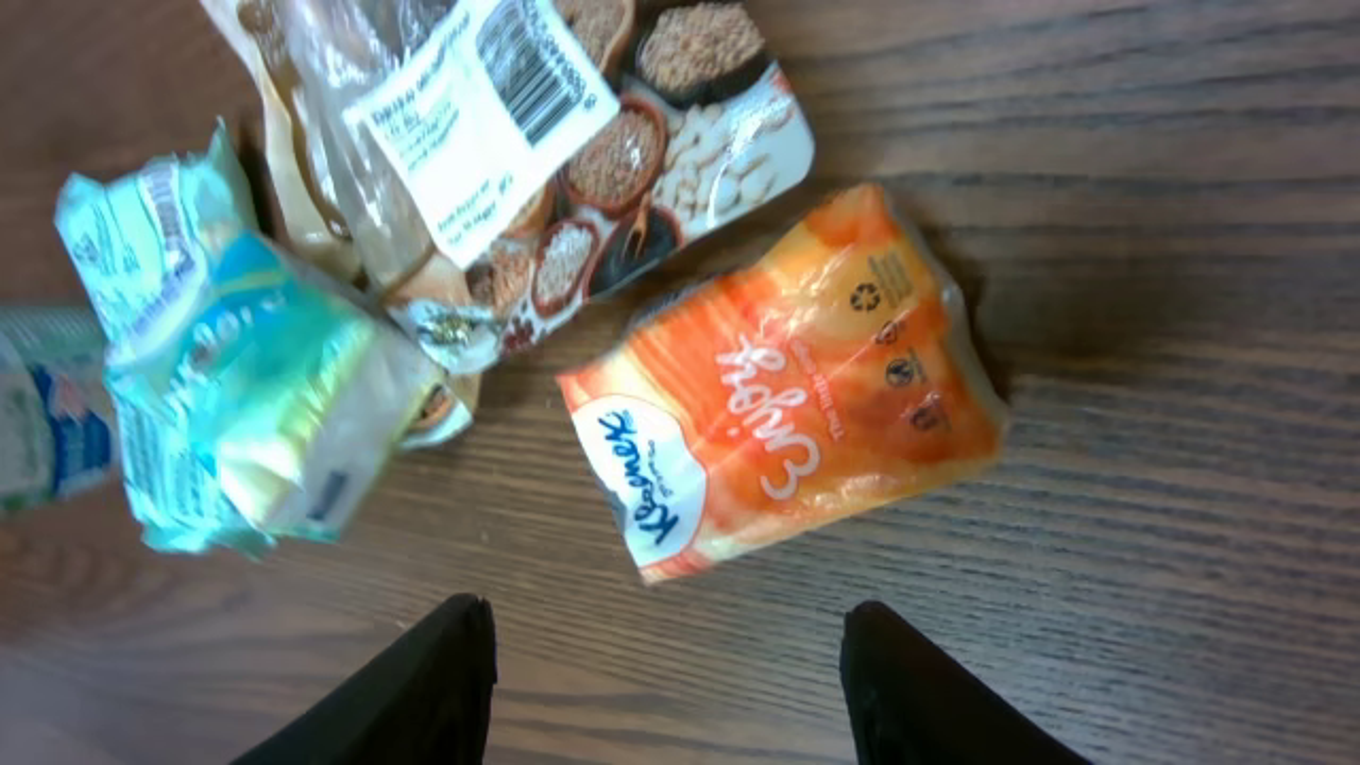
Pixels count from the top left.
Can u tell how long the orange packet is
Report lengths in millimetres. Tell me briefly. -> The span of the orange packet along its longest direction is 73 mm.
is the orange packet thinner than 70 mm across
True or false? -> true
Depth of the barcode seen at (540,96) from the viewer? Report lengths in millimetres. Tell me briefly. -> Seen from the camera, the barcode seen at (540,96) lies at a depth of 116 mm.
